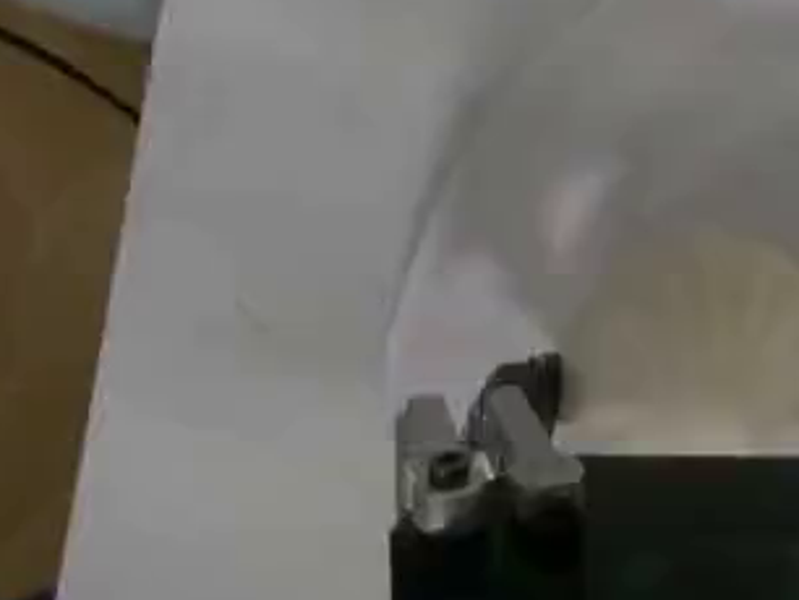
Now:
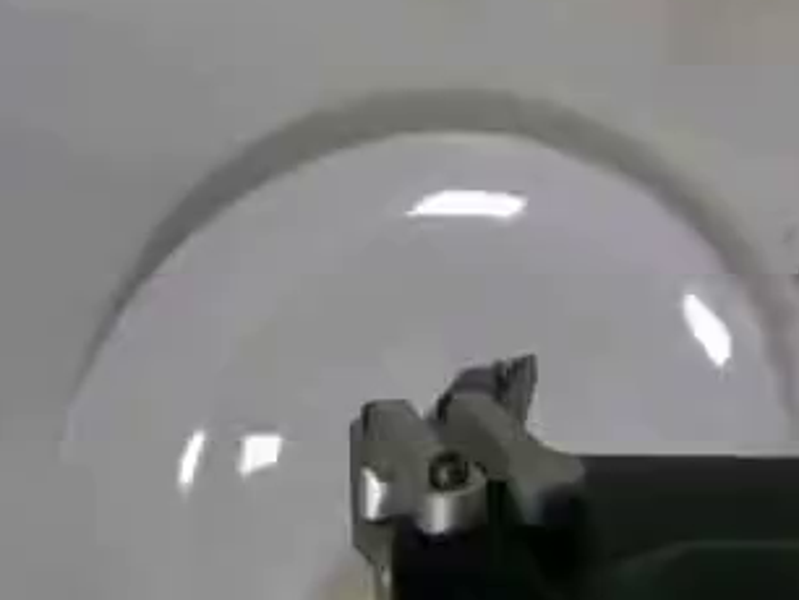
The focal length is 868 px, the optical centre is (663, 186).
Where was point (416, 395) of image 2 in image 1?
out of view
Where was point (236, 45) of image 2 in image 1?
out of view
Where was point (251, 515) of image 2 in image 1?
hidden
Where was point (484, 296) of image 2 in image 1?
out of view
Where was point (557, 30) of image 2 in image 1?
out of view
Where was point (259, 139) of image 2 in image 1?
out of view
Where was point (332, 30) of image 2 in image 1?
out of view
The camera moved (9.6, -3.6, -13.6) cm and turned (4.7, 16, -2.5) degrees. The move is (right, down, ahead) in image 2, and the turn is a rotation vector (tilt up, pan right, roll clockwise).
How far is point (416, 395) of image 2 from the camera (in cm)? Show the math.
In image 1: out of view, so can't triangulate
Depth ~ 39.6 cm
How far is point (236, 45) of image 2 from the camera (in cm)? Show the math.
In image 1: out of view, so can't triangulate
Depth ~ 39.2 cm
